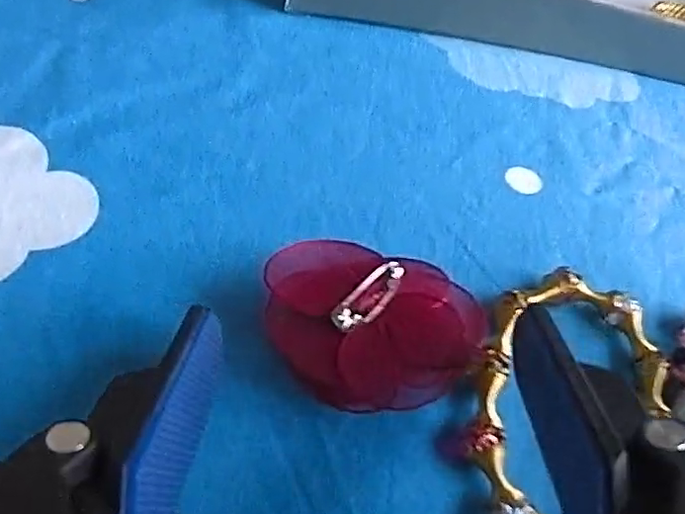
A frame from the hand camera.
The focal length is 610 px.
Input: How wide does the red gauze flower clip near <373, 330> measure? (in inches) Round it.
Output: 2 in.
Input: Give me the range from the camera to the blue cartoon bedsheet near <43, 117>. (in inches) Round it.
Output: 7 in.
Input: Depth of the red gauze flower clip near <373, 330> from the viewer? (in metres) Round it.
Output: 0.13 m.
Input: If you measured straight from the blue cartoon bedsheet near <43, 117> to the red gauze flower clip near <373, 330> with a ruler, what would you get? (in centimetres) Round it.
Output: 13 cm.
